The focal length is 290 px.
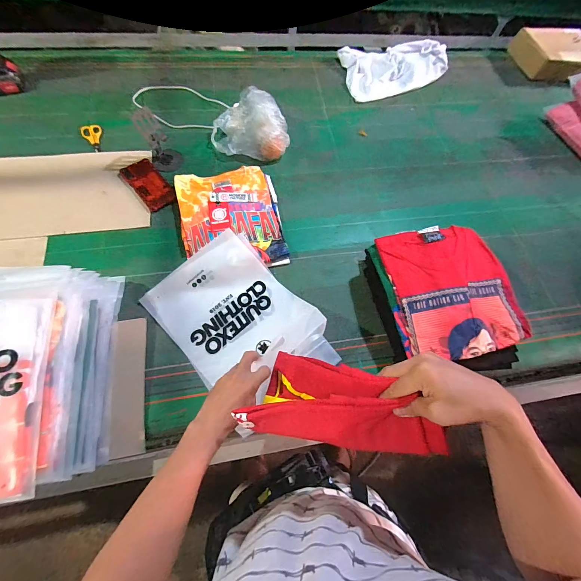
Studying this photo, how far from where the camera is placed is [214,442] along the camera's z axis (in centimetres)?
41.7

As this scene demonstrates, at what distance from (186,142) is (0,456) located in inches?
30.33

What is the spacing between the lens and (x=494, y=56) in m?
1.17

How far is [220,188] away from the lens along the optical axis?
73.0 cm

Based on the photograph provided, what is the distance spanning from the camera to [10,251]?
66.4cm

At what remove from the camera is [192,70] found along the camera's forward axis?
958 mm

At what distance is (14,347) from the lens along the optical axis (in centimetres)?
43.5

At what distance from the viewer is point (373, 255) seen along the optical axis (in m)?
0.62

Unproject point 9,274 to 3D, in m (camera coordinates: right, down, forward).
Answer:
(-0.474, -0.027, 0.494)

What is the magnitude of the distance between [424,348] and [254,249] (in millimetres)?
407

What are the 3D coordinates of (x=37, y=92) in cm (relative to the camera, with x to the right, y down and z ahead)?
(-73.9, -57.8, 85.5)

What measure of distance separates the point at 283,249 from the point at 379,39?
1.09 metres

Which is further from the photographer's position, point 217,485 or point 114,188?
point 114,188

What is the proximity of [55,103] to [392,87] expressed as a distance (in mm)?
1043

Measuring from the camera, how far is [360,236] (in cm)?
74.1

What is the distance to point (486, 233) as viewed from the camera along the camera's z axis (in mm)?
765

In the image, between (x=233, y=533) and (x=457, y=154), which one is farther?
(x=457, y=154)

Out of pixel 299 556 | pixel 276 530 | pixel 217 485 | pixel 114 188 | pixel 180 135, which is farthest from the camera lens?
pixel 180 135

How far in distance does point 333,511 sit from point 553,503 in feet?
0.83

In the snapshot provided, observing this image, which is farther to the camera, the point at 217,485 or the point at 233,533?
the point at 217,485

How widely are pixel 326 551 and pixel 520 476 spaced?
0.22m

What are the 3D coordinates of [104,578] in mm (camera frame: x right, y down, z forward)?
(-195, 302, 306)

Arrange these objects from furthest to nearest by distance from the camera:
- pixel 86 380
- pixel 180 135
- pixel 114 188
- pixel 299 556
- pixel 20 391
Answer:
pixel 180 135 > pixel 114 188 > pixel 86 380 > pixel 20 391 > pixel 299 556
